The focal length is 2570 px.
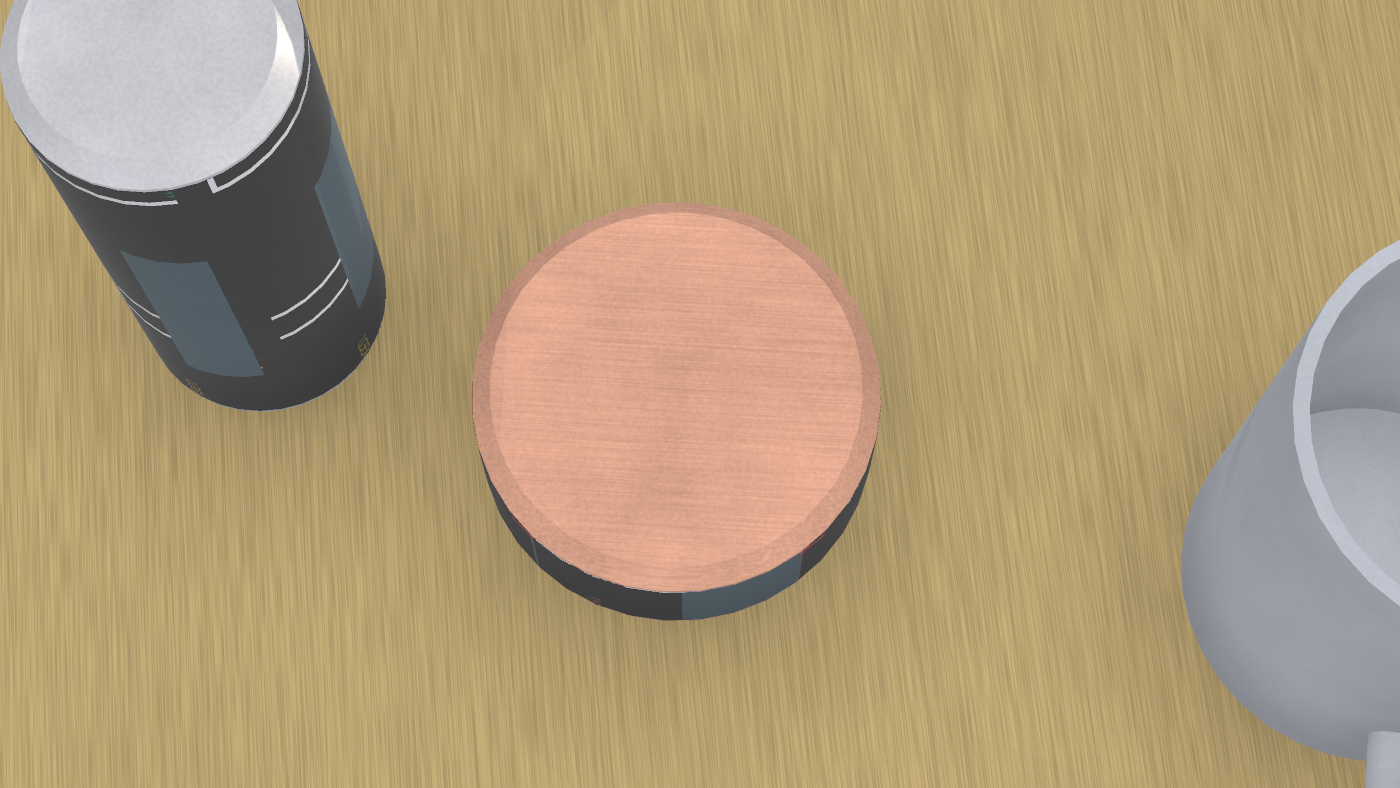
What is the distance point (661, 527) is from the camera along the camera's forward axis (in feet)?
1.704

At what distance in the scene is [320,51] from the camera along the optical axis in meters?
0.590

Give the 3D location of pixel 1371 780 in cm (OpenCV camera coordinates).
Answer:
(13.4, 7.7, 51.2)

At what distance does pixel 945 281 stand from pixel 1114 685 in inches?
3.83

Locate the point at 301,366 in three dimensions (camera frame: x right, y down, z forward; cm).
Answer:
(-8.4, -0.6, 53.9)

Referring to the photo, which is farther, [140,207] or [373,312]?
[373,312]

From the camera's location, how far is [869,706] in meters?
0.544

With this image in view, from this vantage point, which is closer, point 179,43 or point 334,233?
point 179,43

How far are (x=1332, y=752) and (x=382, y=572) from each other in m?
0.205

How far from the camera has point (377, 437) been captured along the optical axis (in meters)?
0.562

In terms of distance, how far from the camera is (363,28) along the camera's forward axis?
592mm

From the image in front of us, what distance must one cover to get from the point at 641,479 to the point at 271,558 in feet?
0.289

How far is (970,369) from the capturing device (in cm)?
56.7

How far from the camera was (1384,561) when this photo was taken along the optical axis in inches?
21.64

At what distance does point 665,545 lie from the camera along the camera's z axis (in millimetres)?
518

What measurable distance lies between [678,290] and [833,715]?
9.6 centimetres

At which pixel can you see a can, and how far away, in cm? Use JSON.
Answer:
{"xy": [205, 185], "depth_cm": 44.3}

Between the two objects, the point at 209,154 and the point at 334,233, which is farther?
the point at 334,233
